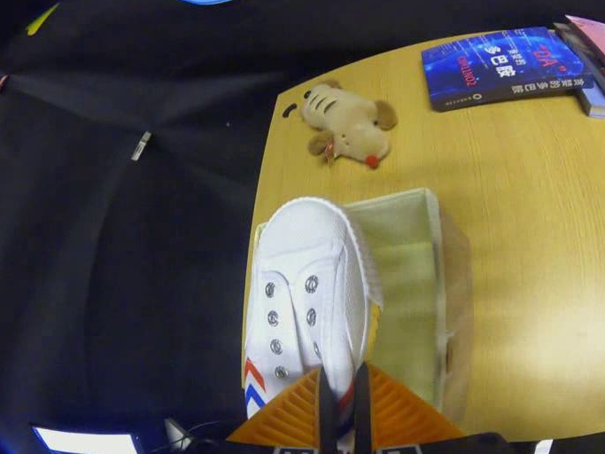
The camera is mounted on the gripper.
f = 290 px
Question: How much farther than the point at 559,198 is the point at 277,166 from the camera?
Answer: 0.394 m

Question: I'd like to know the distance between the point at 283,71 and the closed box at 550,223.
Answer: closed box not found

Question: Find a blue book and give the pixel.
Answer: 503,66

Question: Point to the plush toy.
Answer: 350,124

